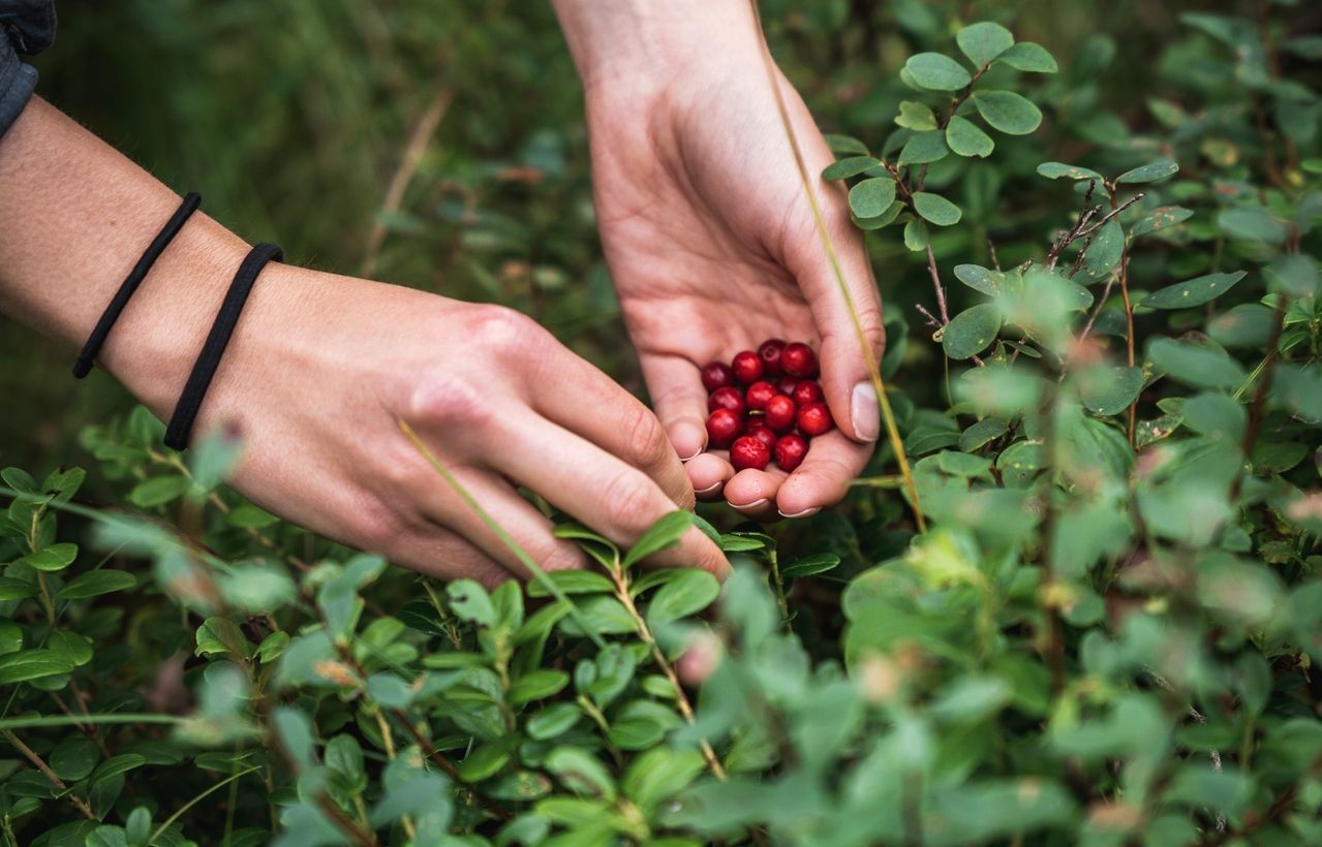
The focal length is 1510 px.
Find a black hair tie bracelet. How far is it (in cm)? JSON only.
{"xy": [216, 346], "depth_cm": 37.7}
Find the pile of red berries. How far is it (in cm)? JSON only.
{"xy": [766, 405], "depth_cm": 45.7}
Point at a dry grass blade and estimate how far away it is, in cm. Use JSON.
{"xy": [501, 533], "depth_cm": 33.7}
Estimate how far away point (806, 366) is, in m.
0.461
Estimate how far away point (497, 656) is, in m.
0.314
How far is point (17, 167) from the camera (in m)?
0.386
